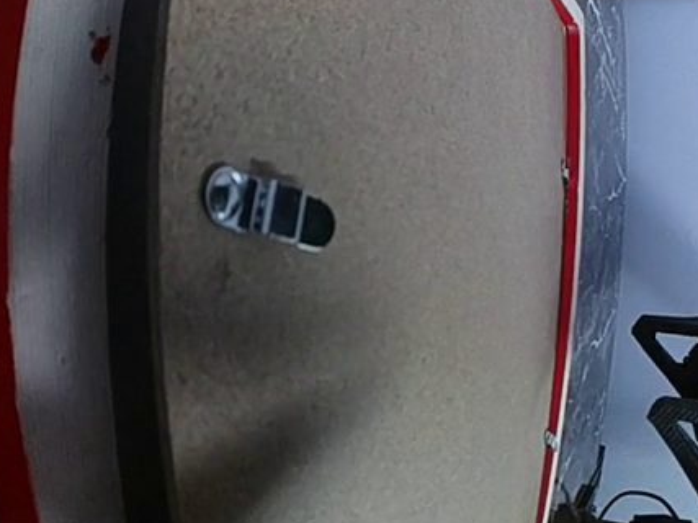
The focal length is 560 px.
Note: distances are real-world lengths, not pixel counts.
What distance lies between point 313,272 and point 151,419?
0.047 metres

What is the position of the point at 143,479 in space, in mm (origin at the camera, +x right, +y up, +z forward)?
(-38, -40, 93)

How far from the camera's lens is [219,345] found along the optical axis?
98 mm

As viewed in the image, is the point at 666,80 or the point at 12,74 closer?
the point at 12,74

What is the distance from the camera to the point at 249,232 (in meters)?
0.102

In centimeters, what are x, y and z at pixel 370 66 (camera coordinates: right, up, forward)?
(0.5, 4.9, 13.6)

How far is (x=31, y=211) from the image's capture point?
0.246 feet

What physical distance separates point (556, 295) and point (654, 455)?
602 millimetres

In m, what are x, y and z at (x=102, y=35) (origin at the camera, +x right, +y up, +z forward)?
(-0.041, 0.037, 0.082)

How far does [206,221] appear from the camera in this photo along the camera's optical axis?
0.307 ft

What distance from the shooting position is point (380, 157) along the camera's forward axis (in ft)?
0.472

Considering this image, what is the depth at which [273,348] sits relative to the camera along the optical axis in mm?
111

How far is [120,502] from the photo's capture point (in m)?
0.089

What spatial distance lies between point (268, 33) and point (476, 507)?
20.8cm

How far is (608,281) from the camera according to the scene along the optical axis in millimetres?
599

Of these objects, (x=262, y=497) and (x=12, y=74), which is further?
(x=262, y=497)

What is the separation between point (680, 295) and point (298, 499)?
0.768 m

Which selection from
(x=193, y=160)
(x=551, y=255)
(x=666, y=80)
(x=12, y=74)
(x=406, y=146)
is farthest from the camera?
(x=666, y=80)

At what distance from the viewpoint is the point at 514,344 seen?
0.251 m

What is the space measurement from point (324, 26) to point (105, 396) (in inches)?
3.52

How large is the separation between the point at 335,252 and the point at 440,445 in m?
0.094

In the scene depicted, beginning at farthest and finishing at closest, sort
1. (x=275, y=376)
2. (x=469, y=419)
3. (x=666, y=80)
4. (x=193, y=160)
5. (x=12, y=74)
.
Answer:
(x=666, y=80) → (x=469, y=419) → (x=275, y=376) → (x=193, y=160) → (x=12, y=74)

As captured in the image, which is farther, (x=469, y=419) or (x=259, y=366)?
(x=469, y=419)
